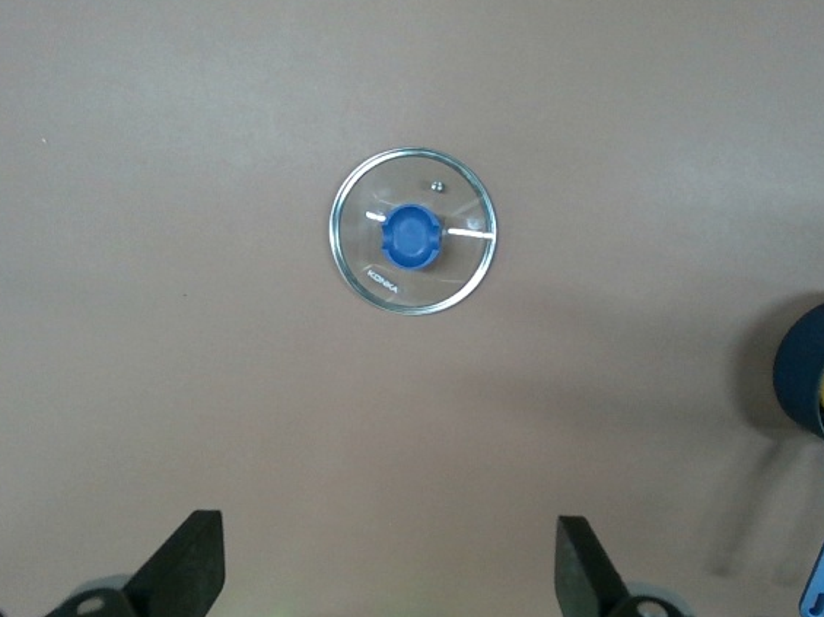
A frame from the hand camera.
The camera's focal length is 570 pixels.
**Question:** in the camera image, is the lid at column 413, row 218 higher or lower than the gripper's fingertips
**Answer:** higher

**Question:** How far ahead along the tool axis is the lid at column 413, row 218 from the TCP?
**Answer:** 37.8 centimetres

